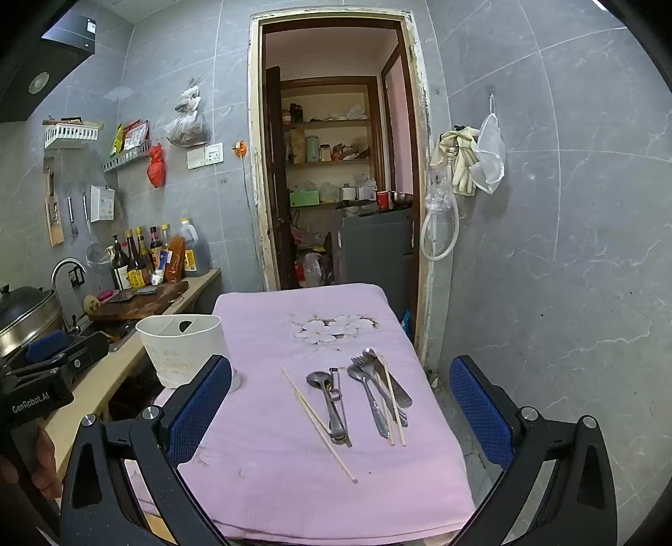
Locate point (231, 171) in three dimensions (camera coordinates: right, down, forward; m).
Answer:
(-0.438, -0.462, 0.934)

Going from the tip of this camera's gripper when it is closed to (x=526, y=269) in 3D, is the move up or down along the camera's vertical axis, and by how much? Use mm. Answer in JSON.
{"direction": "up", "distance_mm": 76}

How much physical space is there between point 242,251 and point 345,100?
6.194ft

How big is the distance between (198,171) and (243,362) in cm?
87.0

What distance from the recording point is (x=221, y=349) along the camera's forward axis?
1.244ft

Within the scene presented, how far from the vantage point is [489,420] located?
0.226 ft

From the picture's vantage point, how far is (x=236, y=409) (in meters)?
0.35

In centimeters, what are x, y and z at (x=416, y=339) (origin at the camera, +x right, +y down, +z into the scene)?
(43.2, 31.2, 135.5)

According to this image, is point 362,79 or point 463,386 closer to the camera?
point 463,386

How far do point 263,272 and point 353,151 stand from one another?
160.1 centimetres

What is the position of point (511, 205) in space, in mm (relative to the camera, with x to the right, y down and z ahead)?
(537, -242, 640)

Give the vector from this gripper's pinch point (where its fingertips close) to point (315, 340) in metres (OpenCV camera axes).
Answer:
(-0.048, 0.086, 0.414)

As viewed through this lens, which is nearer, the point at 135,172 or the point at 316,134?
the point at 135,172

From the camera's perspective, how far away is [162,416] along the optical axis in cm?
6.2

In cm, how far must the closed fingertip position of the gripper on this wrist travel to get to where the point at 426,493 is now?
23.5

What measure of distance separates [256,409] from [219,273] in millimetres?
866

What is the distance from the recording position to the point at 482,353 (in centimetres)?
88.1

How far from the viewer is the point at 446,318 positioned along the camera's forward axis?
4.013ft

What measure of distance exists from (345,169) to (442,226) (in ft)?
4.85

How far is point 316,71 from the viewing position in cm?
172.2

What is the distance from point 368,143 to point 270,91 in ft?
3.39

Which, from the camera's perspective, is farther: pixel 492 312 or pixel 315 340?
pixel 492 312

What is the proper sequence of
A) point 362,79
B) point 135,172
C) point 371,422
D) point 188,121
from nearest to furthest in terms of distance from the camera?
1. point 371,422
2. point 188,121
3. point 135,172
4. point 362,79

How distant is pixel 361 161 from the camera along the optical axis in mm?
2212

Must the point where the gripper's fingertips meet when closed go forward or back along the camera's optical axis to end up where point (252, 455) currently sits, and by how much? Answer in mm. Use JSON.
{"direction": "forward", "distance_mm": 131}

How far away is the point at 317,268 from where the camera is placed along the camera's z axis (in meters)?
2.04

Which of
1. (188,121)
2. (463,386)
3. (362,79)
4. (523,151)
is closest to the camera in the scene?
(463,386)
